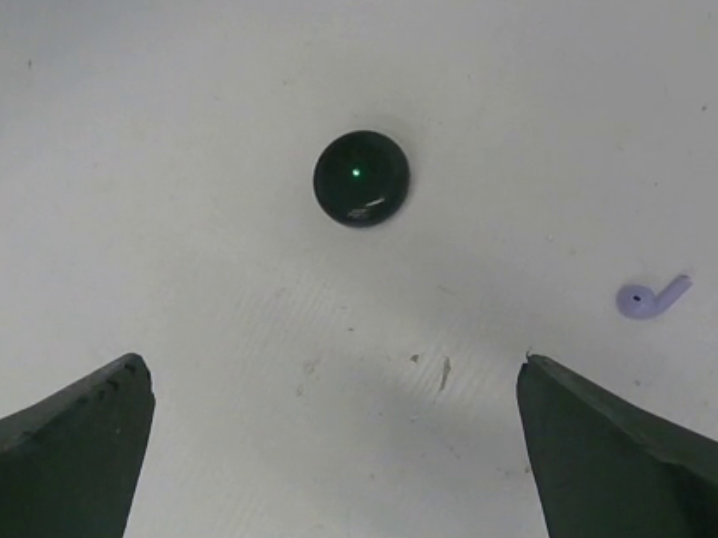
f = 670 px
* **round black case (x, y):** (360,179)
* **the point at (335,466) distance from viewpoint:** 32.3cm
